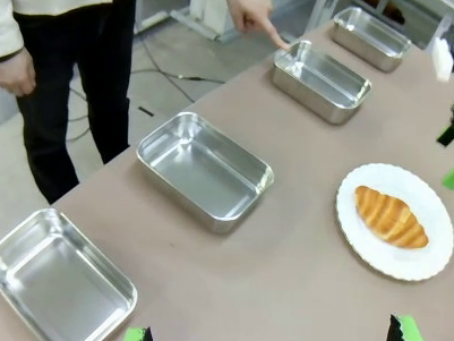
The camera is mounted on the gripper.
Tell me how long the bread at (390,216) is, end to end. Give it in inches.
Estimated 6 inches.
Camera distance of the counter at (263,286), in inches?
Looks like 22 inches.
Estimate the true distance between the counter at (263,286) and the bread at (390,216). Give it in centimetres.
Around 23 centimetres.
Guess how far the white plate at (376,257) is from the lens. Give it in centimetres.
That's 61 centimetres.
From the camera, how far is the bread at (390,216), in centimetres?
Close to 62 centimetres.
